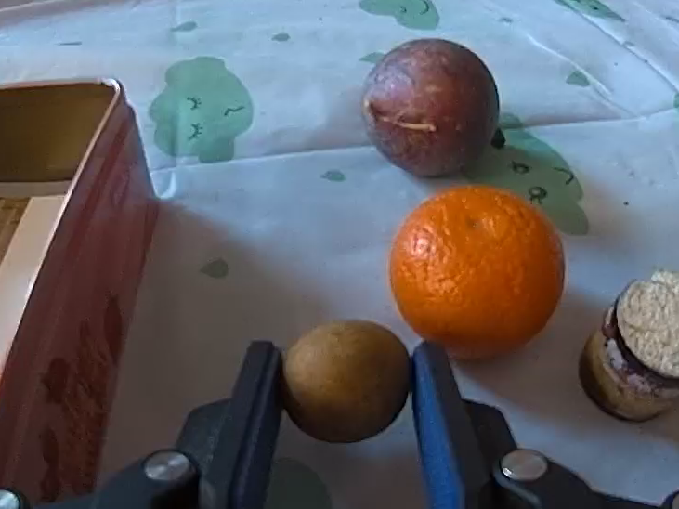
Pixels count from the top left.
What's the actual width across the round brown fruit at (431, 101), in mm?
~45 mm
What distance is the round brown fruit at (431, 101) from the camera at, in mm?
~174 mm
